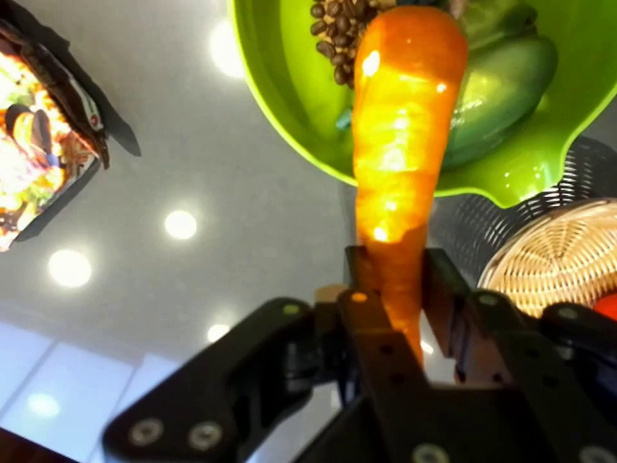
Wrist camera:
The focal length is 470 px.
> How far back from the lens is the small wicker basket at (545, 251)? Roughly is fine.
35 centimetres.
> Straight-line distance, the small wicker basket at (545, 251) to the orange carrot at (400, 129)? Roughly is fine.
26 centimetres.
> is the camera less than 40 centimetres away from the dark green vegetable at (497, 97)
Yes.
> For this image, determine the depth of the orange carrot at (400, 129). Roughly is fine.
15 centimetres.
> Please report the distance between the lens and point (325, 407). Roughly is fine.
46 centimetres.
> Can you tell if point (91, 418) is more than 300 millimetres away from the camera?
Yes.
